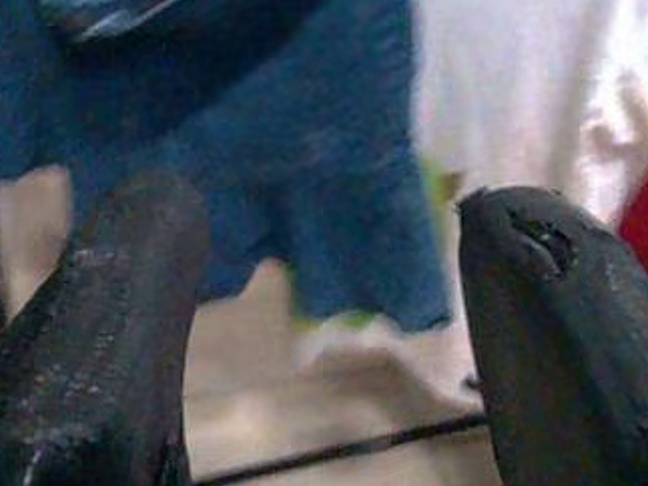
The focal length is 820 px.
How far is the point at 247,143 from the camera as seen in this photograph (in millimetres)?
569

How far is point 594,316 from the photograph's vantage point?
0.236 ft

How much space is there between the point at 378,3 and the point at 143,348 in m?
0.443

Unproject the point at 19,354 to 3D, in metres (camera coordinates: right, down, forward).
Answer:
(-0.025, 0.009, 0.067)

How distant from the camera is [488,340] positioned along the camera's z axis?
0.094 metres

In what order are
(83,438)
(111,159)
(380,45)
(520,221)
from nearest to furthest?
(83,438) → (520,221) → (380,45) → (111,159)

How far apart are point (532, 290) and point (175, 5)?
0.434 metres

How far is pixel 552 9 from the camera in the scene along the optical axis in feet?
1.977

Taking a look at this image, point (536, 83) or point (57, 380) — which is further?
point (536, 83)

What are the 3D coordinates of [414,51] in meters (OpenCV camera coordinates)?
(0.055, -0.117, 0.495)

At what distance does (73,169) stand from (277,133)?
188 millimetres

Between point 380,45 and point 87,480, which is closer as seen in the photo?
point 87,480

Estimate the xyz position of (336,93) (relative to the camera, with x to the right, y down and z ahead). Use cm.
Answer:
(0.8, -9.6, 52.4)

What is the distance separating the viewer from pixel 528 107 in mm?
647

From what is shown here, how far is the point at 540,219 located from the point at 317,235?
0.502 m

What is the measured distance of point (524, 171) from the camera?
26.56 inches

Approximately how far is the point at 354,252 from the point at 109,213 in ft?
1.634

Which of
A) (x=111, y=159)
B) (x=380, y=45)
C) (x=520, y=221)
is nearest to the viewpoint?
(x=520, y=221)

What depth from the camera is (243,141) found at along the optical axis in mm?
569

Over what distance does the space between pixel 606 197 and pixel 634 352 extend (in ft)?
2.065

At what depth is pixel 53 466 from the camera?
59 millimetres

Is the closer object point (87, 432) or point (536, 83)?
point (87, 432)

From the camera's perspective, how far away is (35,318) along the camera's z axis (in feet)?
0.232
